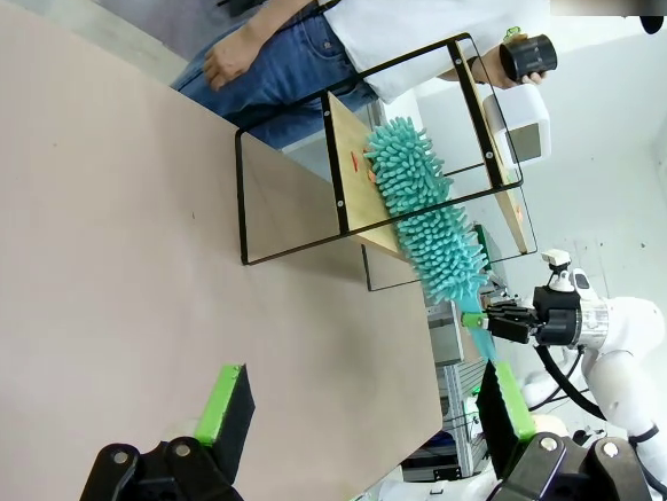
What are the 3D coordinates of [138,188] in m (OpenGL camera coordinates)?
(-0.222, 0.071, -0.431)

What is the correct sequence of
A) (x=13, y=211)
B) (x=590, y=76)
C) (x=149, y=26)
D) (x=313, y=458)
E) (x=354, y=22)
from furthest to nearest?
(x=590, y=76) → (x=149, y=26) → (x=354, y=22) → (x=313, y=458) → (x=13, y=211)

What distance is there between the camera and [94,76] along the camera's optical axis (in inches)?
15.94

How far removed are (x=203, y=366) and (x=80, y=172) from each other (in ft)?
0.821

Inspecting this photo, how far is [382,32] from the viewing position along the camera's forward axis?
655 mm

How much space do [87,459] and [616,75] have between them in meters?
3.297

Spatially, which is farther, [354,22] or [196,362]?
[354,22]

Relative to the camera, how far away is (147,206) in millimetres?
436

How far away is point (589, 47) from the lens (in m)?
2.049

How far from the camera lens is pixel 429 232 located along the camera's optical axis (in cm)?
54.3

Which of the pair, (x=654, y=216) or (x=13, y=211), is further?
(x=654, y=216)

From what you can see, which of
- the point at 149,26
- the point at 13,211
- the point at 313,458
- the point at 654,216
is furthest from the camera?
the point at 654,216

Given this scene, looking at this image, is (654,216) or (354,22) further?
(654,216)

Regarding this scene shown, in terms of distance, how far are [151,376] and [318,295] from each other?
14.37 inches

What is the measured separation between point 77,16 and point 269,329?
1257mm

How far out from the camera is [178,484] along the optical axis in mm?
80

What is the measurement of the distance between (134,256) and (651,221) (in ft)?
13.106

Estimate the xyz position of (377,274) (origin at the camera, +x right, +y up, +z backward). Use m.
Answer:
(0.102, -0.056, -0.953)

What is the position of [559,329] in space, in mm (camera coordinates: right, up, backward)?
(317, -109, -513)

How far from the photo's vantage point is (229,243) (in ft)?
1.788

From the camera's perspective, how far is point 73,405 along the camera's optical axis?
292mm

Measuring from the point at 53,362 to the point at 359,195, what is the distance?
1.307 ft

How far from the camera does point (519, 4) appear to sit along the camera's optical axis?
1.954 feet
